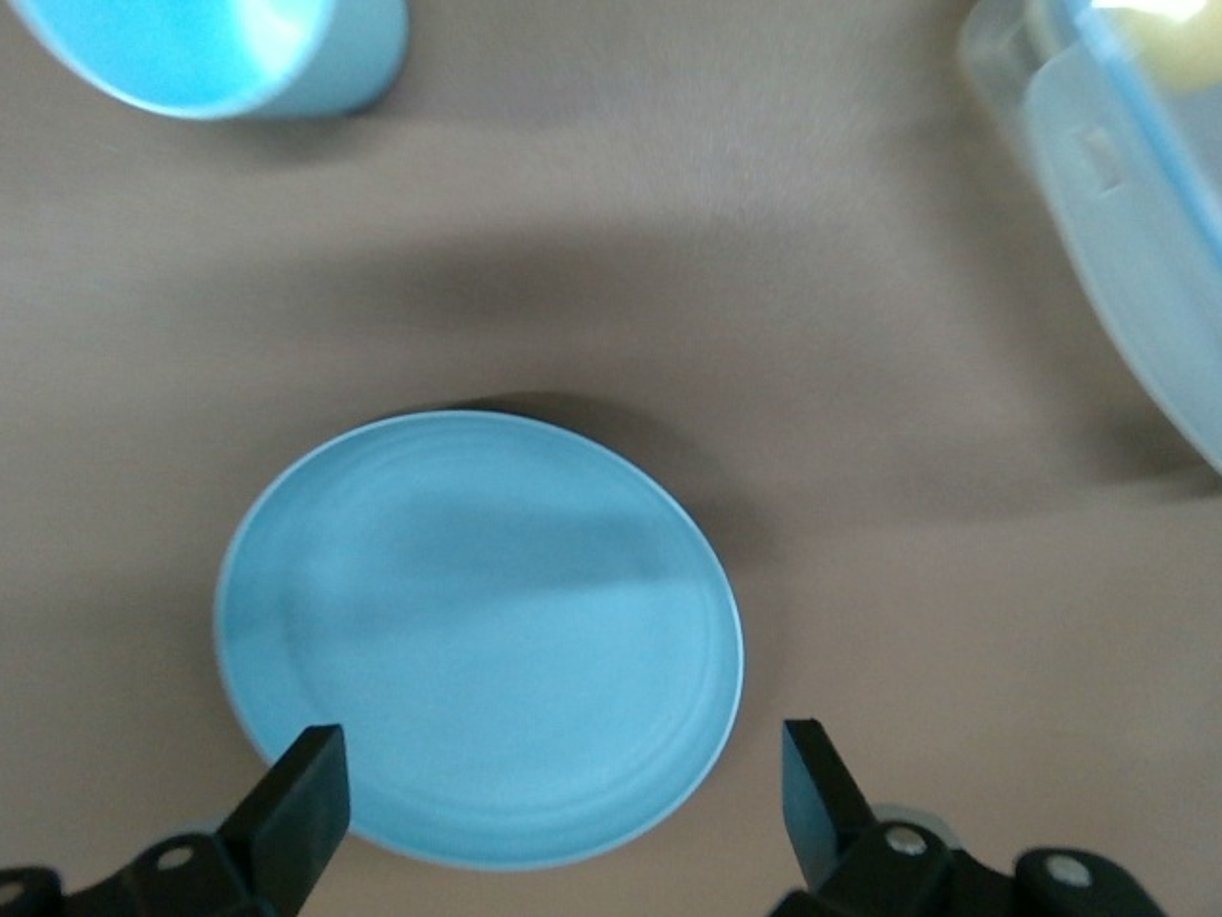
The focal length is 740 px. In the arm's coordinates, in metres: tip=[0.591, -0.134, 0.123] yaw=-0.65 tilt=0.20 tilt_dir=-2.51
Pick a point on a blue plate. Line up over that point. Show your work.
Blue plate: at (464, 587)
Spot straight below the gripper: (602, 517)
Gap right in the image ≈ -0.055 m
Gap up in the image ≈ -0.030 m
Image right, in the arm's axes = (cos(yaw), sin(yaw)) = (cos(-0.65), sin(-0.65)) = (0.796, -0.605)
Image up, in the arm's axes = (-sin(yaw), cos(yaw)) = (0.605, 0.796)
Move = gap right × image right + gap up × image up = -0.055 × (0.796, -0.605) + (-0.030) × (0.605, 0.796) = (-0.062, 0.009) m
Goal = tip + move = (0.591, -0.134) + (-0.062, 0.009) = (0.529, -0.125) m
Distance to move = √((-0.062)² + 0.009²) = 0.063 m
Already lined up (within 0.02 m)? 0.063 ≥ 0.02, so no
